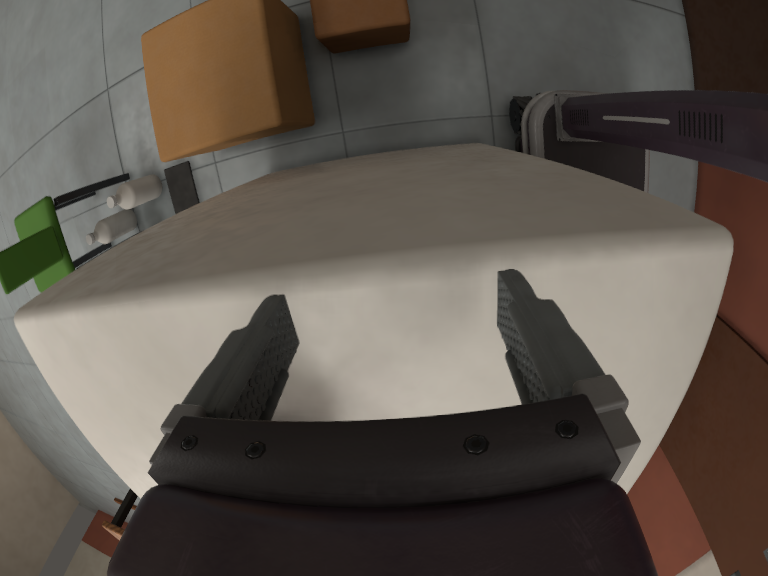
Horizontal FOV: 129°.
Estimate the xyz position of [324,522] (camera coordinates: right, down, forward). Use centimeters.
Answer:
(-0.9, 3.7, 4.5)

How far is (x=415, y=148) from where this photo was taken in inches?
40.46

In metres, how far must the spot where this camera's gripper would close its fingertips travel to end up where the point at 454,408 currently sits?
0.108

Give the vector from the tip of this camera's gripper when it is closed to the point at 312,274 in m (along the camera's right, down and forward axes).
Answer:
(-0.043, -0.017, 0.033)

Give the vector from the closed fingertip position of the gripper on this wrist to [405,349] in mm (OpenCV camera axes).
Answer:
(9, 27, 46)

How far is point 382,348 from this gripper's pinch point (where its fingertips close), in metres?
0.054

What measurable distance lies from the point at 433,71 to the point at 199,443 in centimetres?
112.2

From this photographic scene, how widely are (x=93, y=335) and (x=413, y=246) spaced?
10.91 inches

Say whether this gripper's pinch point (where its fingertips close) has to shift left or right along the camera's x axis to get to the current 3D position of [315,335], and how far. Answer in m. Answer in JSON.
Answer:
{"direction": "left", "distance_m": 0.044}

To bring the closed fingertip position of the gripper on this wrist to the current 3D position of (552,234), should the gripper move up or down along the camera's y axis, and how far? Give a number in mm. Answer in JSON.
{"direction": "up", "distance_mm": 40}

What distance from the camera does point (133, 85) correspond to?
92.4 centimetres

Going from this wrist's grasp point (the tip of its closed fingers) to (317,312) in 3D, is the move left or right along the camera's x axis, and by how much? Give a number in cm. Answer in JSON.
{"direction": "left", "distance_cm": 4.1}

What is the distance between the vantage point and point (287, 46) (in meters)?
0.741

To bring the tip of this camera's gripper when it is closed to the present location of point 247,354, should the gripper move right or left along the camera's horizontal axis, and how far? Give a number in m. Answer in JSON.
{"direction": "left", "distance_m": 0.051}

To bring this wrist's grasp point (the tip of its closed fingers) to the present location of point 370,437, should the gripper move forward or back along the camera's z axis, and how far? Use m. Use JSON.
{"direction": "back", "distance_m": 0.092}

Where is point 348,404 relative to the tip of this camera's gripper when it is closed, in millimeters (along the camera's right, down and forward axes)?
(-28, 70, 70)

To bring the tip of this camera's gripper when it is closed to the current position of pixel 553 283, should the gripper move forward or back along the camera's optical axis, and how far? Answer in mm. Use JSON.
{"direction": "forward", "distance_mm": 21}

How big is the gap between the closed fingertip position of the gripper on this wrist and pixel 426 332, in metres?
0.047

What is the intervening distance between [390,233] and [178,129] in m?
0.817

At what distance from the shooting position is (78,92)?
2.985 feet
